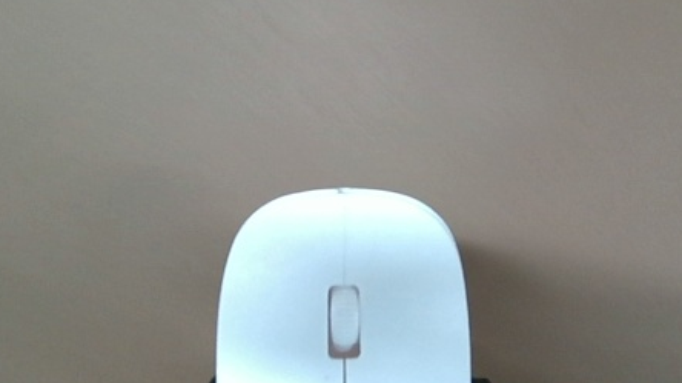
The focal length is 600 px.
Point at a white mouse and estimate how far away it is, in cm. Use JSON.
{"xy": [343, 356], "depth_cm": 14.1}
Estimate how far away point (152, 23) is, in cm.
24.2
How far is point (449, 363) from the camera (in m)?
0.143
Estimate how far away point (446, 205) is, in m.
0.243
